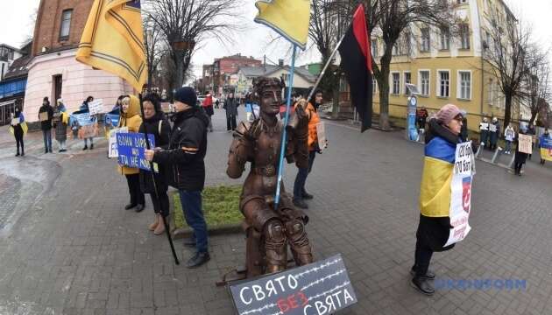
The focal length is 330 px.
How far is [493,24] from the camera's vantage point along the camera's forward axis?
22.7 metres

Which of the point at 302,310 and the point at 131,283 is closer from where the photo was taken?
the point at 302,310

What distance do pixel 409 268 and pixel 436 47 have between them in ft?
96.0

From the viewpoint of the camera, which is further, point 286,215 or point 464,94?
point 464,94

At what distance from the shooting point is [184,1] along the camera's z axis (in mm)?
17875

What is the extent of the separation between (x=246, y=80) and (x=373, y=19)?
186ft

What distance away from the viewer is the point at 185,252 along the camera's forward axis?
441 centimetres

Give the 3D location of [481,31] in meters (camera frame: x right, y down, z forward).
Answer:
(15.76, -9.71, 25.42)

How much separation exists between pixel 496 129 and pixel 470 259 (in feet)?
51.0

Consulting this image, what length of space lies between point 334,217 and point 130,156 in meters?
3.45

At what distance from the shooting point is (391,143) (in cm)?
1555

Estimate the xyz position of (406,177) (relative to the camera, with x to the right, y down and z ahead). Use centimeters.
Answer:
(355, 53, 898)

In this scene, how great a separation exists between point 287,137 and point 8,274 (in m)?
3.65

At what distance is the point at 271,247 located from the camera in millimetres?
2861

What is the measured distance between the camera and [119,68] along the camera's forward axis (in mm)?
3502

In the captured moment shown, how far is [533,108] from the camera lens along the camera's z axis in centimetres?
2786

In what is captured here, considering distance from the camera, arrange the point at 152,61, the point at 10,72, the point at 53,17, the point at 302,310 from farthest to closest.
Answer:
1. the point at 10,72
2. the point at 152,61
3. the point at 53,17
4. the point at 302,310

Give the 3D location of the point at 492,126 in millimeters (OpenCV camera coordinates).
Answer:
(11228, -1611, 17156)

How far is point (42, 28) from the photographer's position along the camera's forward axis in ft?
78.9

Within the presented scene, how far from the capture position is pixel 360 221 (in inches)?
221

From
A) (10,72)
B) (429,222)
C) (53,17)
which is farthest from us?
(10,72)

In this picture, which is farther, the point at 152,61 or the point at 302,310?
the point at 152,61

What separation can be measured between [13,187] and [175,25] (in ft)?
43.9
